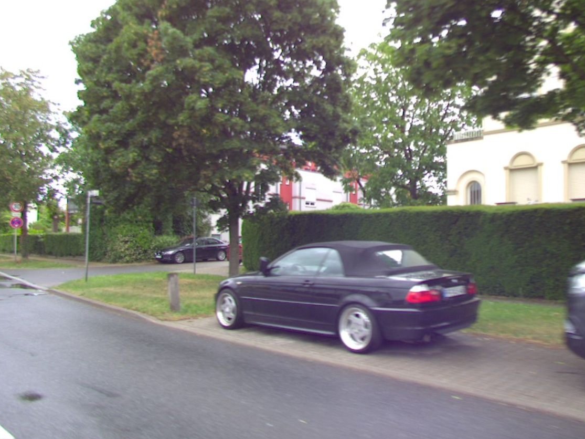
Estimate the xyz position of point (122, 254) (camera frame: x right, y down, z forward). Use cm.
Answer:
(-935, 194, 3099)

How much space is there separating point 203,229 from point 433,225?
2387 cm

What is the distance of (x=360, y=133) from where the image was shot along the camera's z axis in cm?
1544

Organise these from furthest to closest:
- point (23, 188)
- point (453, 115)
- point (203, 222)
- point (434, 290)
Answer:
point (203, 222), point (23, 188), point (453, 115), point (434, 290)

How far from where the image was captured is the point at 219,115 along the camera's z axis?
1236 cm

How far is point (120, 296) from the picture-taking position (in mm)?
12226

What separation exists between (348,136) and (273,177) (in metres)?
2.89

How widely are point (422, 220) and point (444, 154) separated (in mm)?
16225

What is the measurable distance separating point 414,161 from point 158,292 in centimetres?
1898

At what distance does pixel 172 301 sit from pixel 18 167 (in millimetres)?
24807

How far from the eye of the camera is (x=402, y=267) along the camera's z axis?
6440 millimetres

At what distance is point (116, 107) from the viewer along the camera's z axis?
1368 cm

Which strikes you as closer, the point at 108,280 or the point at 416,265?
the point at 416,265

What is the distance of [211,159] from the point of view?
14.1 meters

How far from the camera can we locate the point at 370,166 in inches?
1150

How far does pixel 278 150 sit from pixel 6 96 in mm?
25327

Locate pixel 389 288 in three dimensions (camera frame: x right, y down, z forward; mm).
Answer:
(1168, 796, 6158)

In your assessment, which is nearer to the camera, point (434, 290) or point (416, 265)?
point (434, 290)

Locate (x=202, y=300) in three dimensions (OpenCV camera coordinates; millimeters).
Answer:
(-1844, 1655, 11453)

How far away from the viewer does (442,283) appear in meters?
5.98

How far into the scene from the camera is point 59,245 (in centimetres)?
3861

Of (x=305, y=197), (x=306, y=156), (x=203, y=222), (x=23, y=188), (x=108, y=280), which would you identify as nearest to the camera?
(x=108, y=280)

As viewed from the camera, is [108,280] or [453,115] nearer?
[108,280]
